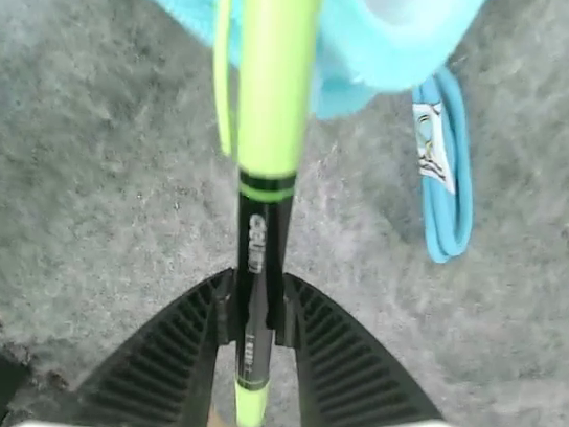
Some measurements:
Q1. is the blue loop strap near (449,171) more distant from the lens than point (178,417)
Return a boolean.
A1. true

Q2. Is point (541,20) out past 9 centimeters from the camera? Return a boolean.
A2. true

